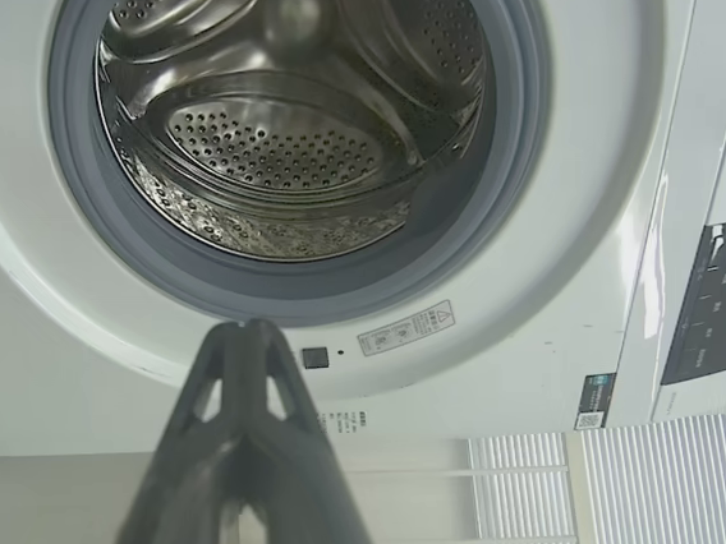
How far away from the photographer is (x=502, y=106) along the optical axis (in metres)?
0.455

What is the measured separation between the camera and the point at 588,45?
43.7 centimetres

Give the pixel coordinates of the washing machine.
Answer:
[332, 118]

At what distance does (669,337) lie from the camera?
1.853ft

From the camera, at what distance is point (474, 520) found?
5.831 ft

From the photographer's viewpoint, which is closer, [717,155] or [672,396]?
[717,155]

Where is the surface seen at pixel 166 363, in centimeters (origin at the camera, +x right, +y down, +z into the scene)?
(-17.9, 8.4, 55.1)

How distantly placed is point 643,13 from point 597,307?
22.0cm

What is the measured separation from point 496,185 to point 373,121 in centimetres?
10.2

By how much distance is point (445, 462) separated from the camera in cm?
182.7

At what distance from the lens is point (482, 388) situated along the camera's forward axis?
0.573 metres

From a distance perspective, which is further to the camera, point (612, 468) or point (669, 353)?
point (612, 468)

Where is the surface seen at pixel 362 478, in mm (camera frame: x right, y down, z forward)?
(-5, 615, 1865)

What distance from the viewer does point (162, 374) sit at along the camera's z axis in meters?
0.548

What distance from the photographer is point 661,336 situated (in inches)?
22.11

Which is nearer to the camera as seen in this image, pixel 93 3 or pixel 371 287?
pixel 93 3

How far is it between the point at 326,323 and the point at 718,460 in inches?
58.85

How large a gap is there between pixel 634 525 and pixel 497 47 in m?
1.574
